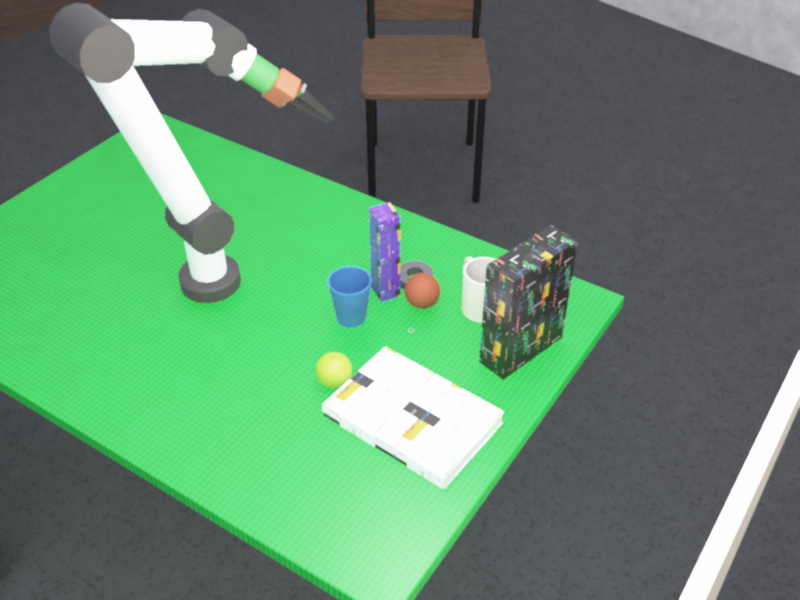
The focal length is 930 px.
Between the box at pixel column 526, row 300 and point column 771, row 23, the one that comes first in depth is the box at pixel column 526, row 300.
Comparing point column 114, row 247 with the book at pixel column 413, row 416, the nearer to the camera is the book at pixel column 413, row 416.
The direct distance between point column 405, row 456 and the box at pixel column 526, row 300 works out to 1 foot.
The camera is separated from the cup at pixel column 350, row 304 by 5 feet.
